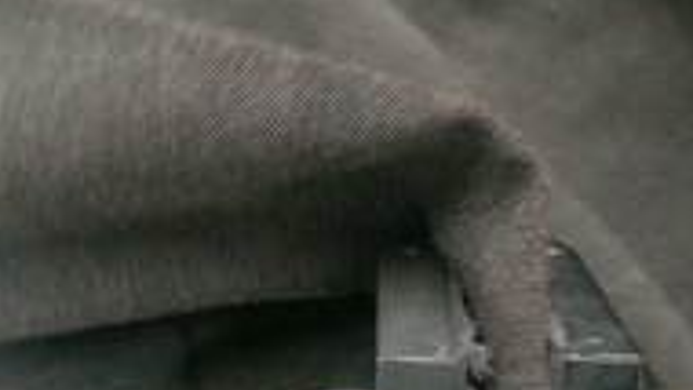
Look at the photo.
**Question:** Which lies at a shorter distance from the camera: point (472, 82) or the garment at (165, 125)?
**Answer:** The garment at (165, 125).

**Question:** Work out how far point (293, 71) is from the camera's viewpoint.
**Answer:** 3.9 inches.

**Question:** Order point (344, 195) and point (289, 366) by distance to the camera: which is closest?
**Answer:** Point (344, 195).

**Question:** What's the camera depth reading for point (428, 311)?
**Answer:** 3.5 inches.

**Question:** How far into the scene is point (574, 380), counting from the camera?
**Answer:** 3.1 inches.

